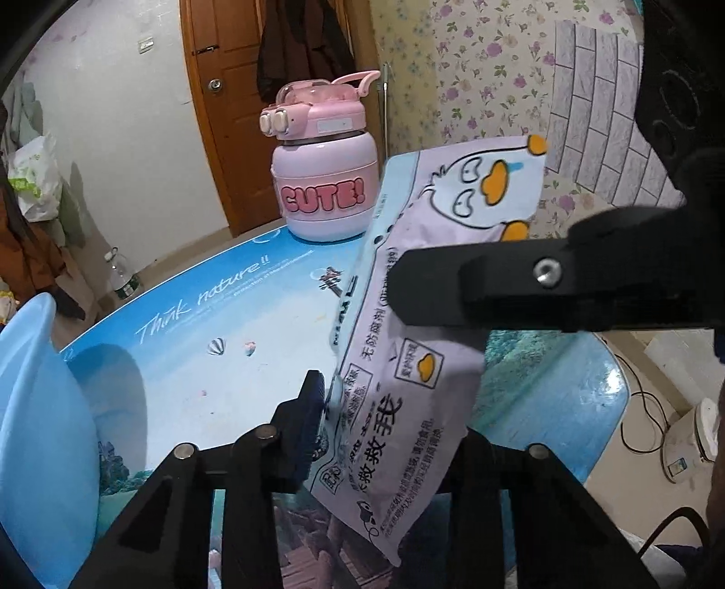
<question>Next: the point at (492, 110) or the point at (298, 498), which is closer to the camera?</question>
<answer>point at (298, 498)</answer>
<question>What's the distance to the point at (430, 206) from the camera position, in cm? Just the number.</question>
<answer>7.8</answer>
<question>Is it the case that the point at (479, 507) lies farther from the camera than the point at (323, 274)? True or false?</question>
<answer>false</answer>
